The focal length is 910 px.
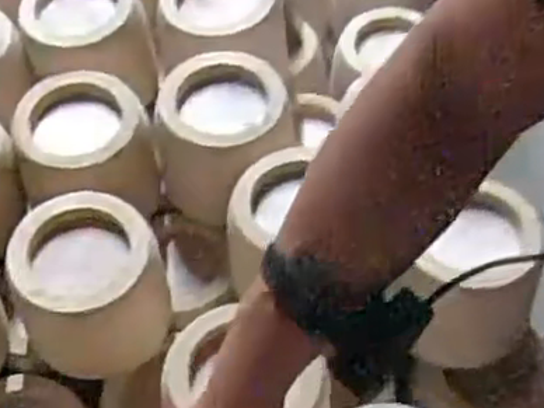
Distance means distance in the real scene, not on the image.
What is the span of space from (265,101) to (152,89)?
0.585 feet

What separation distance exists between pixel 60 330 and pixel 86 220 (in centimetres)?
10.3

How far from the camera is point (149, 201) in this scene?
91.1cm

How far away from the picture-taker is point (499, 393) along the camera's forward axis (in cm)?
81.1

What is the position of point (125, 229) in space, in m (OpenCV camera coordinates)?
(-0.127, 0.022, 0.779)

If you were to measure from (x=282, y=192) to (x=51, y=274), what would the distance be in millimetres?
214

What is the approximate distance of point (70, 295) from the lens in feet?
2.418

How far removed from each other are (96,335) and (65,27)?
31.9cm

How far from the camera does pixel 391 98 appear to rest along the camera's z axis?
0.508m

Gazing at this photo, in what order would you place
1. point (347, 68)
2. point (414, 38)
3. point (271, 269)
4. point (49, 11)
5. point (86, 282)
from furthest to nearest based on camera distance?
point (347, 68) → point (49, 11) → point (86, 282) → point (271, 269) → point (414, 38)

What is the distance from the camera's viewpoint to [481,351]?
80.9cm

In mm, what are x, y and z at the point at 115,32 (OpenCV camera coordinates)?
(-158, -172, 914)

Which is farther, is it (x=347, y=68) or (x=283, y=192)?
(x=347, y=68)

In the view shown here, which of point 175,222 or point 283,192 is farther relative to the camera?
point 175,222

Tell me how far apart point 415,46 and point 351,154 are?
0.071 meters

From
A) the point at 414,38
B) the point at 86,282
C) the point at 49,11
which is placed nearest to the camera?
the point at 414,38

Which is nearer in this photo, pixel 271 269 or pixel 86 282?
pixel 271 269

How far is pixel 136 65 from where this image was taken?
952 mm

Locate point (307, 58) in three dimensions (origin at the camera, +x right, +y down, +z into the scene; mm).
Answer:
(40, -164, 1034)

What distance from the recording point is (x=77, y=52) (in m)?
0.905

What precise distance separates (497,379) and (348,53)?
17.22 inches

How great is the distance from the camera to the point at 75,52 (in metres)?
0.903

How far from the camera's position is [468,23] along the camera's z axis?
483 mm
